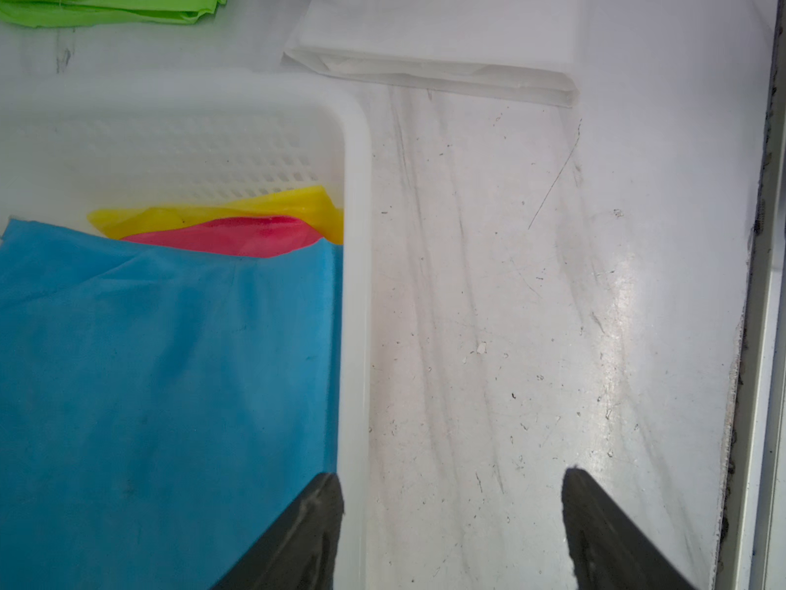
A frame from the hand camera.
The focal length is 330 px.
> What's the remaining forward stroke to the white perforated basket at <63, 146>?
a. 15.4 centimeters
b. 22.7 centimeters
a
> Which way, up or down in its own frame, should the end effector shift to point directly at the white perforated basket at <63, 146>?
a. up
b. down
a
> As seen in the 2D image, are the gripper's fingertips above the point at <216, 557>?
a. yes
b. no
a
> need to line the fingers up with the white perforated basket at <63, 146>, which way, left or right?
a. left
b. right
a
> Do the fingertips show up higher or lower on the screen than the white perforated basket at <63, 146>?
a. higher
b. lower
b
